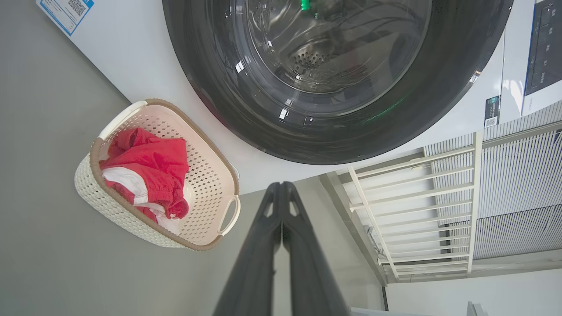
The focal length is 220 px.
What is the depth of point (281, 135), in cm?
43.2
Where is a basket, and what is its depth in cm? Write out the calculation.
Location: (153, 114)
Endpoints: (127, 230), (203, 133)
Apparent size = √((203 − 127)² + (230 − 133)²) = 123 px
Real size ≈ 23.7 cm
Distance from the camera = focal length × real size / apparent size = 220 × 23.7 / 123 = 42.4 cm
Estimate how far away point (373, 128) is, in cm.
39.1
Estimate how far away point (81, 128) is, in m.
0.394
